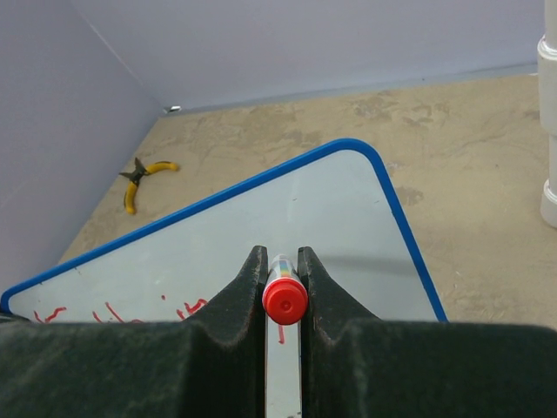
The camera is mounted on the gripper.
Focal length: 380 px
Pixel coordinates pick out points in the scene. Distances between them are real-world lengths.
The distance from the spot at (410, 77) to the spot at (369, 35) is 8.5 cm.
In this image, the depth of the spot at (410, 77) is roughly 53.7 cm.
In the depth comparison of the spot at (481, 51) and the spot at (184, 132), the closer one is the spot at (481, 51).
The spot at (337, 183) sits 21.0 cm from the camera.
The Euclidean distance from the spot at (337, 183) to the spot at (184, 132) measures 57.9 cm.
